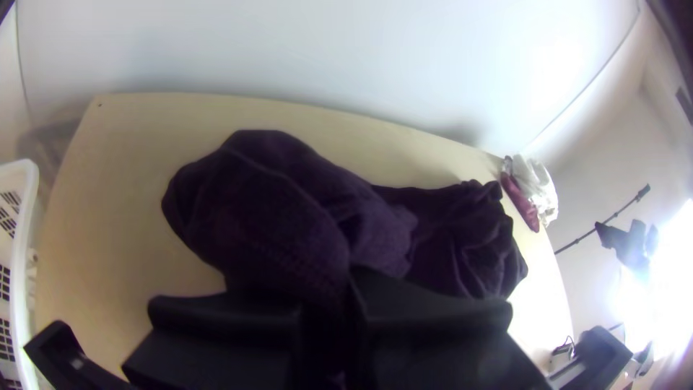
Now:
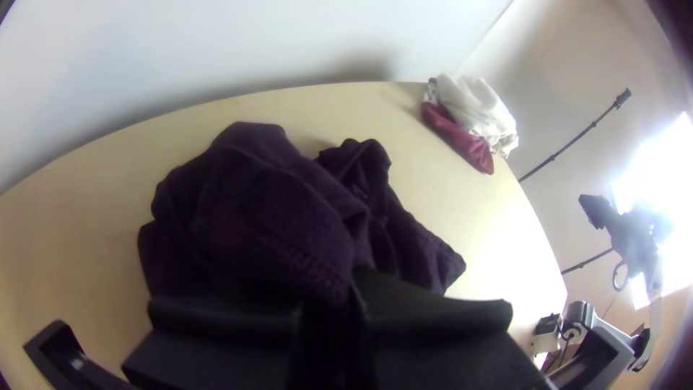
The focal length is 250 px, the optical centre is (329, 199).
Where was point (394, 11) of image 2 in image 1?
[495, 100]
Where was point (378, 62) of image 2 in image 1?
[471, 134]
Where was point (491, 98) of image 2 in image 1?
[546, 178]
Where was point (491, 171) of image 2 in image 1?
[537, 230]
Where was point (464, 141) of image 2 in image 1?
[525, 205]
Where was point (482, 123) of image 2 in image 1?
[537, 194]
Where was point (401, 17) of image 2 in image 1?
[497, 105]
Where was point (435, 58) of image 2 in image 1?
[507, 140]
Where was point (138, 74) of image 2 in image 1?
[334, 75]
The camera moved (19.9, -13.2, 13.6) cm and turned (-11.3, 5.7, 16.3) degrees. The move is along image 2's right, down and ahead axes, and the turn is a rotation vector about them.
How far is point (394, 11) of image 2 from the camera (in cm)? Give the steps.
In image 1: (495, 100)
Lens distortion: too large to triangulate
Depth ≈ 45.5 cm
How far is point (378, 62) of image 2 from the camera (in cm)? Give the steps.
In image 1: (471, 134)
Lens distortion: too large to triangulate
Depth ≈ 61.3 cm
